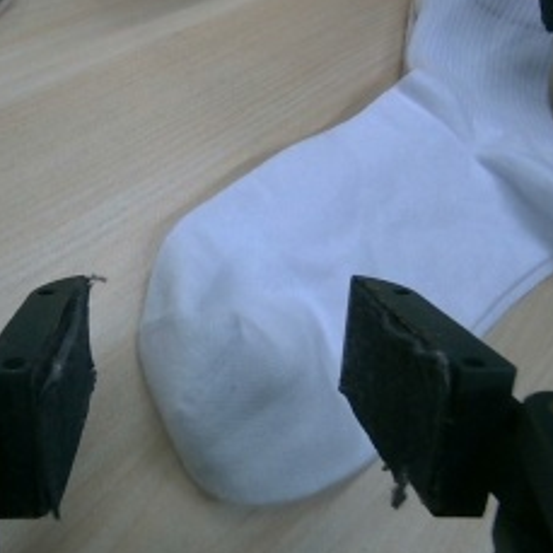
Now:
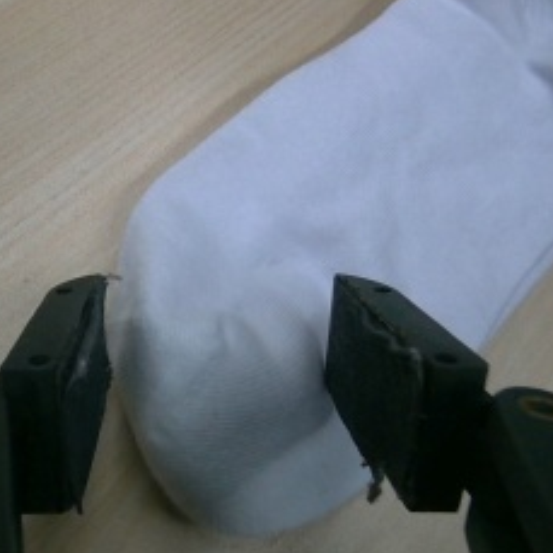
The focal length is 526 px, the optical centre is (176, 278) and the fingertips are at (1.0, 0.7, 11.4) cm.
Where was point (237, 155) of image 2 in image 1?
[249, 202]
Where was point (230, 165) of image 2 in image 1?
[244, 209]
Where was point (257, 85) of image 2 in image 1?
[265, 154]
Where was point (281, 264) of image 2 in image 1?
[283, 288]
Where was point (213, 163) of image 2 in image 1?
[230, 206]
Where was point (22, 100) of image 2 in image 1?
[46, 164]
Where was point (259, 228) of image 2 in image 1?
[267, 259]
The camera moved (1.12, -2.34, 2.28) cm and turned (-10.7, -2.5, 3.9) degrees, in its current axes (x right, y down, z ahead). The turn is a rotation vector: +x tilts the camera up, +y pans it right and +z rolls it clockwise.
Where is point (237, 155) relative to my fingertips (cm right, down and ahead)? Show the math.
In image 1: (249, 202)
Lens distortion: small
With the camera's turn undone = (249, 202) rotated by (10.7, 2.5, -3.9) degrees = (268, 91)
Shift in y = 91 - 155 = -64 px
Pixels from centre = 91 - 278 = -187 px
Depth = (focal length · move down - pixels from centre · move ahead) / shift = (526 · (-2.34) - (-187) · 2.28) / (-64) = (-1230.84 - (-426.36)) / (-64) = -804.48 / (-64) = 12.6 cm
Right of the camera = (x - centre x) · depth / focal length = (237 - 176) · 12.6 / 526 = 1.5 cm
Down from the camera = (y - centre y) · depth / focal length = (155 - 278) · 12.6 / 526 = -2.9 cm
Offset = (right, down, depth) - fingertips = (1.5, -2.9, 12.6) - (1.0, 0.7, 11.4) = (0.5, -3.6, 1.2) cm
Between the fingers? no
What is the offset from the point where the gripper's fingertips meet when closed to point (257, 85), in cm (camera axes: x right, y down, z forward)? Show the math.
In image 1: (265, 154)
Lens distortion: small
With the camera's turn undone = (265, 154) rotated by (10.7, 2.5, -3.9) degrees = (283, 35)
Shift in y = 35 - 85 = -50 px
Pixels from centre = 35 - 278 = -243 px
Depth = (focal length · move down - pixels from centre · move ahead) / shift = (526 · (-2.34) - (-243) · 2.28) / (-50) = (-1230.84 - (-554.04)) / (-50) = -676.8 / (-50) = 13.5 cm
Right of the camera = (x - centre x) · depth / focal length = (257 - 176) · 13.5 / 526 = 2.1 cm
Down from the camera = (y - centre y) · depth / focal length = (85 - 278) · 13.5 / 526 = -5.0 cm
Offset = (right, down, depth) - fingertips = (2.1, -5.0, 13.5) - (1.0, 0.7, 11.4) = (1.1, -5.7, 2.1) cm
Between the fingers? no
